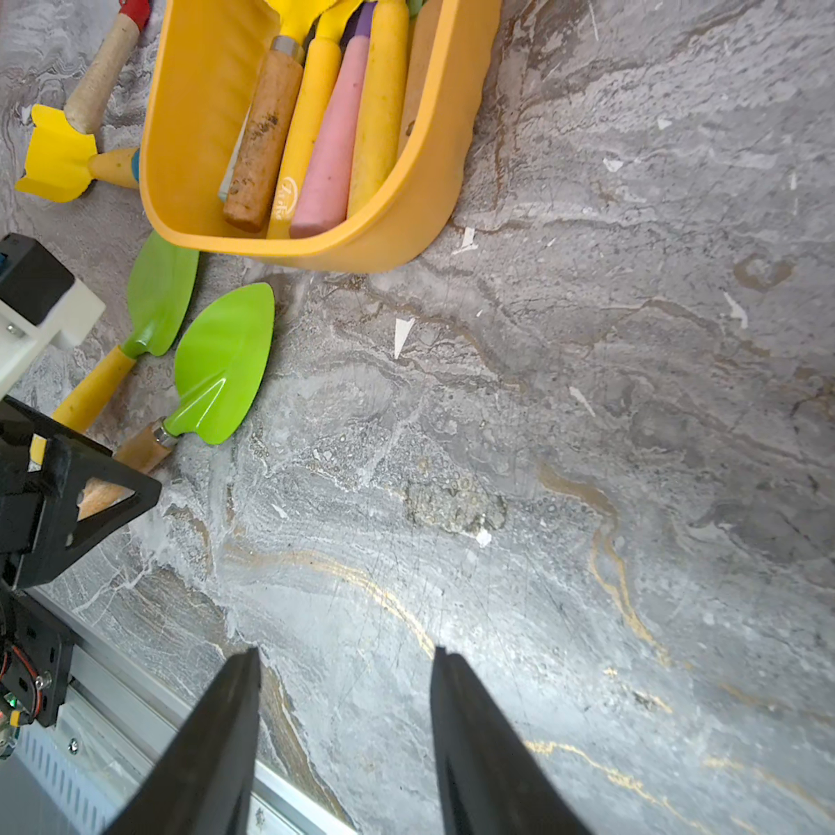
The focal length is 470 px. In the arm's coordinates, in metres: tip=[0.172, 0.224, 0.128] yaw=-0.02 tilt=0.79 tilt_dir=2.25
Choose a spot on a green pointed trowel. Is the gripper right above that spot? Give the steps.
Green pointed trowel: pixel (225, 361)
Where the gripper would land: (509, 571)
Error right in the image ~ -0.154 m
Error up in the image ~ 0.097 m
Image right, in the arm's axes = (cos(yaw), sin(yaw)) = (cos(-0.02), sin(-0.02)) = (1.000, -0.020)
Image up, in the arm's axes = (-sin(yaw), cos(yaw)) = (0.020, 1.000)
Move = error right * image right + error up * image up = -0.154 * (1.000, -0.020) + 0.097 * (0.020, 1.000) = (-0.152, 0.100) m
Goal = tip + move = (0.172, 0.224) + (-0.152, 0.100) = (0.020, 0.324) m
Distance to move = sqrt((-0.152)**2 + 0.100**2) = 0.182 m
Lined up (within 0.02 m)? 0.182 >= 0.02, so no
